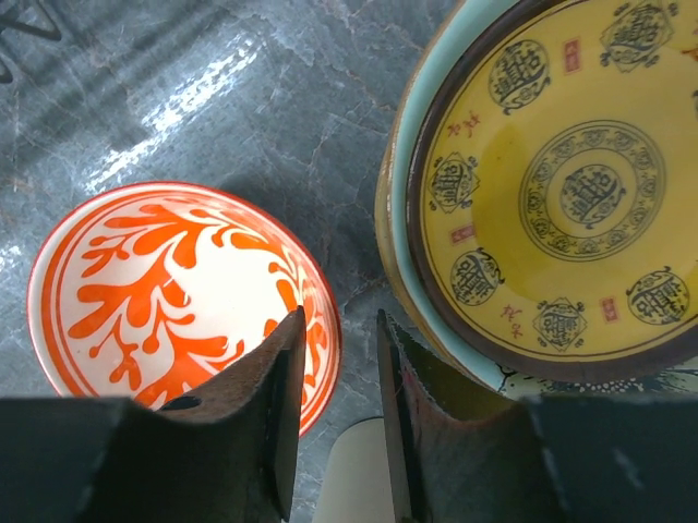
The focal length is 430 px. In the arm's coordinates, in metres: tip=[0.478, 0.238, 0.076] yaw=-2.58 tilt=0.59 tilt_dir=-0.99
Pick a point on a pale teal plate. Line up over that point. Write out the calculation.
Pale teal plate: pixel (398, 151)
Spot straight below the gripper: (341, 321)
Gap right in the image ≈ 0.020 m
Gap up in the image ≈ 0.057 m
Image right, in the arm's axes = (cos(yaw), sin(yaw)) = (cos(-2.58), sin(-2.58)) = (-0.846, -0.533)
Image up, in the arm's axes = (-sin(yaw), cos(yaw)) = (0.533, -0.846)
Move = gap right * image right + gap up * image up = 0.020 * (-0.846, -0.533) + 0.057 * (0.533, -0.846) = (0.013, -0.059) m
New position = tip + move = (0.478, 0.238) + (0.013, -0.059) = (0.491, 0.179) m
Length of the move = sqrt(0.013^2 + (-0.059)^2) = 0.060 m
Lined up before the move (within 0.02 m)? 0.060 >= 0.02, so no
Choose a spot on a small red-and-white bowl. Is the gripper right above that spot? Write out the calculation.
Small red-and-white bowl: pixel (175, 294)
Spot straight below the gripper: (341, 321)
Gap right in the image ≈ -0.078 m
Gap up in the image ≈ -0.006 m, after correcting for the viewing angle (in raw pixels, the point is above the landing spot)
Image right, in the arm's axes = (cos(yaw), sin(yaw)) = (cos(-2.58), sin(-2.58)) = (-0.846, -0.533)
Image up, in the arm's axes = (-sin(yaw), cos(yaw)) = (0.533, -0.846)
Move = gap right * image right + gap up * image up = -0.078 * (-0.846, -0.533) + (-0.006) * (0.533, -0.846) = (0.063, 0.047) m
New position = tip + move = (0.478, 0.238) + (0.063, 0.047) = (0.541, 0.285) m
Length of the move = sqrt(0.063^2 + 0.047^2) = 0.079 m
Lined up (within 0.02 m)? 0.079 >= 0.02, so no
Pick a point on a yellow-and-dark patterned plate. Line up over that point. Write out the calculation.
Yellow-and-dark patterned plate: pixel (567, 207)
Spot straight below the gripper: (341, 321)
Gap right in the image ≈ 0.088 m
Gap up in the image ≈ 0.036 m
Image right, in the arm's axes = (cos(yaw), sin(yaw)) = (cos(-2.58), sin(-2.58)) = (-0.846, -0.533)
Image up, in the arm's axes = (-sin(yaw), cos(yaw)) = (0.533, -0.846)
Move = gap right * image right + gap up * image up = 0.088 * (-0.846, -0.533) + 0.036 * (0.533, -0.846) = (-0.055, -0.077) m
New position = tip + move = (0.478, 0.238) + (-0.055, -0.077) = (0.423, 0.161) m
Length of the move = sqrt((-0.055)^2 + (-0.077)^2) = 0.095 m
Lined up before the move (within 0.02 m)? 0.095 >= 0.02, so no
